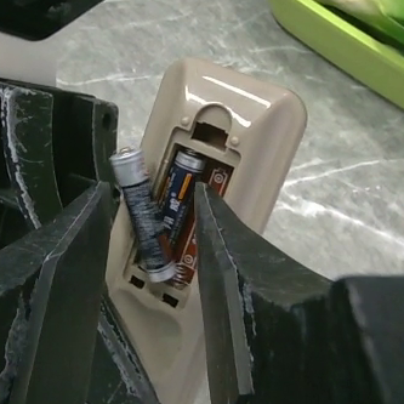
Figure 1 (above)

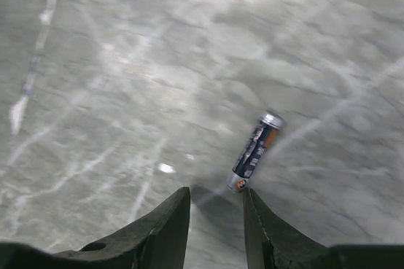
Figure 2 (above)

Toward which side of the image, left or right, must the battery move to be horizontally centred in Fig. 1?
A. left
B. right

B

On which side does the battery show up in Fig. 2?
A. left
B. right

B

